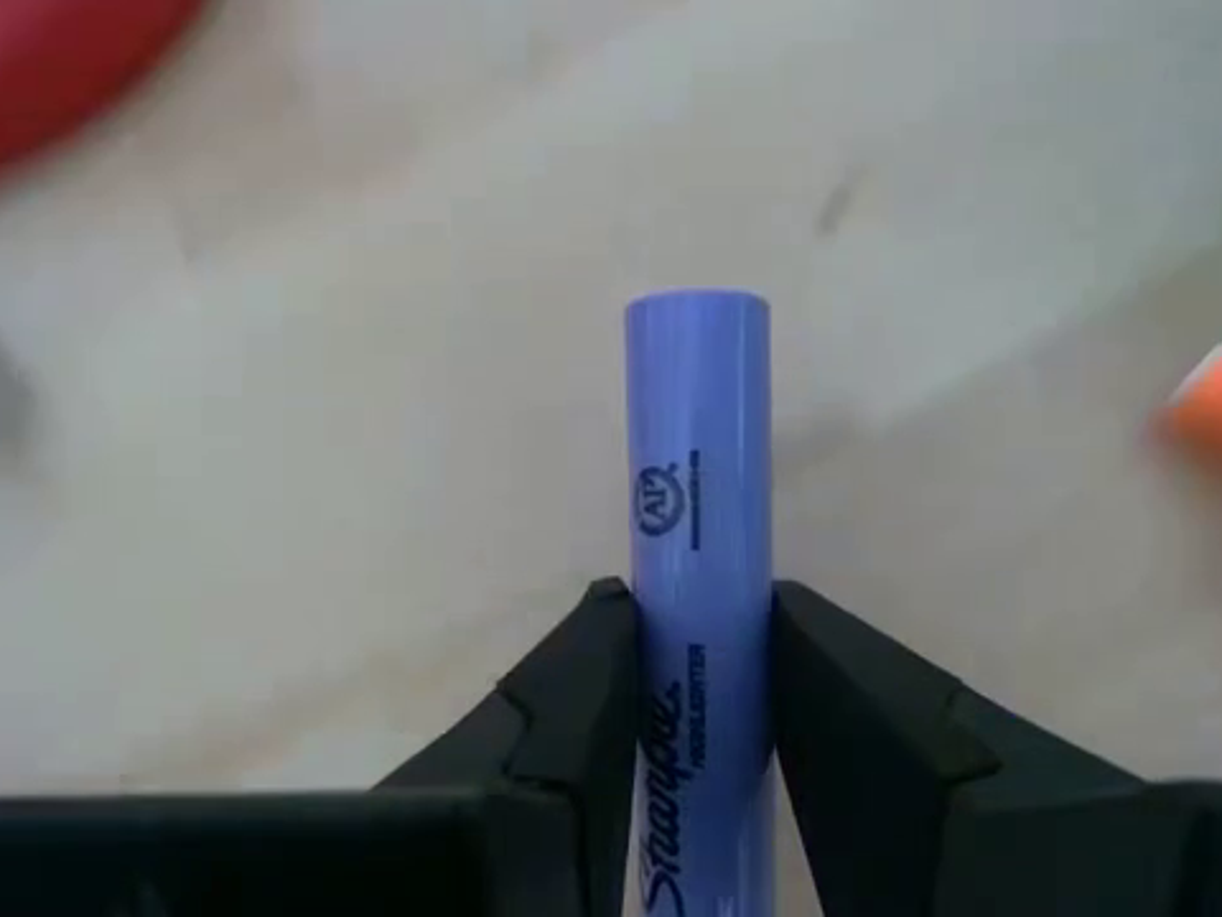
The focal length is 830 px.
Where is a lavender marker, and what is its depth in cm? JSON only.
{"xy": [701, 406], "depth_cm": 9.3}
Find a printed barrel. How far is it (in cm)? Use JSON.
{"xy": [683, 676], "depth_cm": 9.1}
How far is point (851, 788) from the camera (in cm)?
7.5
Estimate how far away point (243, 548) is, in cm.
15.2
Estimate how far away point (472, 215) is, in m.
0.155
